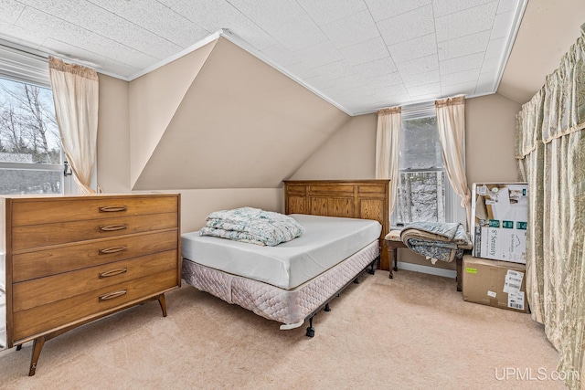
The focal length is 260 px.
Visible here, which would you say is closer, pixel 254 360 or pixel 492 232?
pixel 254 360

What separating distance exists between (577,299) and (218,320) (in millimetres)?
2396

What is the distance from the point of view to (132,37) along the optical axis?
2.06 metres

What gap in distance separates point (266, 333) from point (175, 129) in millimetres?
2070

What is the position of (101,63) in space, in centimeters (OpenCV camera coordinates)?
(-179, -123, 247)

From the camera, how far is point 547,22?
1641mm

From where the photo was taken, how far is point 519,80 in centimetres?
255

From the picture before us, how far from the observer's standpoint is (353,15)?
71.0 inches

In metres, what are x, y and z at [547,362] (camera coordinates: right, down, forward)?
(1.68, 1.10, 1.74)

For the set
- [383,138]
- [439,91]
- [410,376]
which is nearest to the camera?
[410,376]

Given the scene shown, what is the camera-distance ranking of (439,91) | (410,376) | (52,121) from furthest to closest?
1. (439,91)
2. (52,121)
3. (410,376)

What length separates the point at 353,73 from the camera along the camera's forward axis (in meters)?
2.73

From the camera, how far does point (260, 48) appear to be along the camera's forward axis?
2.23 metres

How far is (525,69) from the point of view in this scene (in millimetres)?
2301

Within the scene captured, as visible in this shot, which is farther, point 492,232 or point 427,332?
point 492,232

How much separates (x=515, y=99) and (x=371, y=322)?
9.80 ft

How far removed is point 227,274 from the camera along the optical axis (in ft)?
7.38

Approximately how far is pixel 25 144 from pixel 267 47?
7.52 ft

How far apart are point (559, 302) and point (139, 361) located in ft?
9.02

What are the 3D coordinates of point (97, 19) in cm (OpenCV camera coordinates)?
(-135, -121, 182)

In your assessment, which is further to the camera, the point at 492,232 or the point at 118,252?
the point at 492,232

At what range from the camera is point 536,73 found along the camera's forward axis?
7.28 feet

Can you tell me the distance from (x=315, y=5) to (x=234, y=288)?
215cm
